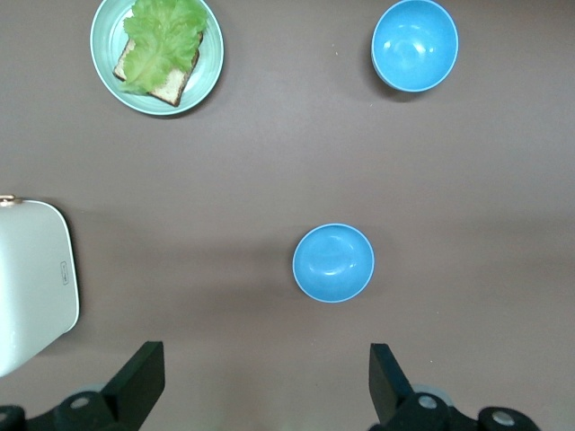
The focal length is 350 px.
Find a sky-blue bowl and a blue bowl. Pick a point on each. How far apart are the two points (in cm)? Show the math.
Sky-blue bowl: pixel (415, 43), depth ≈ 57.0 cm
Blue bowl: pixel (332, 262), depth ≈ 61.2 cm
Offset across the image ≈ 38.9 cm
Depth offset = 61.2 - 57.0 = 4.2 cm
Straight-line distance = sqrt(offset across the image^2 + depth offset^2) = sqrt(38.9^2 + 4.2^2) = 39.1 cm
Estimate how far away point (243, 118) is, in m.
0.577
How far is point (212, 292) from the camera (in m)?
0.619
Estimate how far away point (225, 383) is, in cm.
64.7
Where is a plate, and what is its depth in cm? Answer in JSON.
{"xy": [106, 67], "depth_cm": 54.2}
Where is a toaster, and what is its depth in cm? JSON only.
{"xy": [31, 283], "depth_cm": 48.3}
